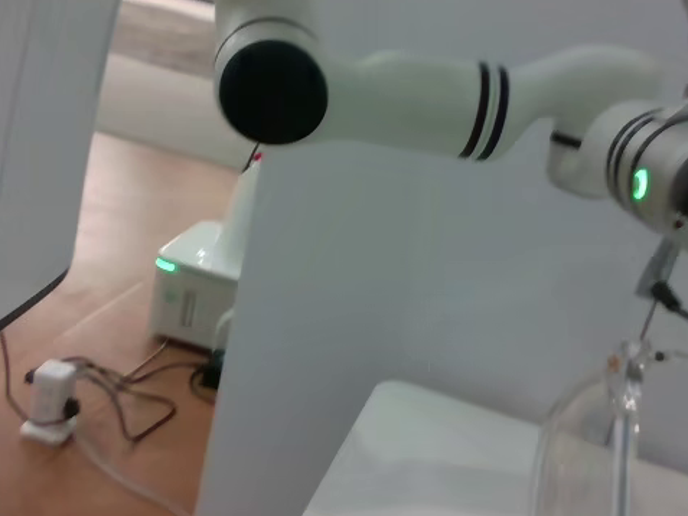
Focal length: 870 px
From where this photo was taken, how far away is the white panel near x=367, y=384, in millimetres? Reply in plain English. Maybe 879 mm.
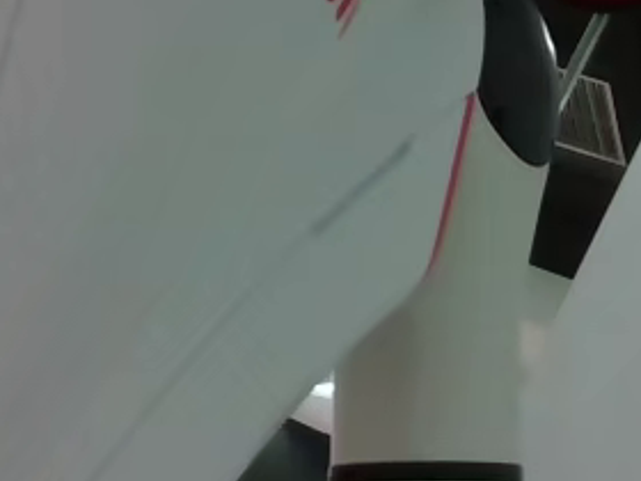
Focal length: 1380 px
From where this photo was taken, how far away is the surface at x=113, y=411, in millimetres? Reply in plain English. Maybe 284 mm.
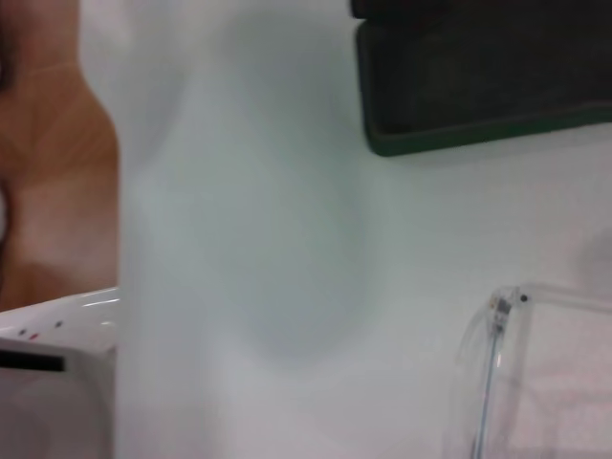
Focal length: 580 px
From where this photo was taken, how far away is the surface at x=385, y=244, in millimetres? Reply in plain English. Maybe 261 mm.
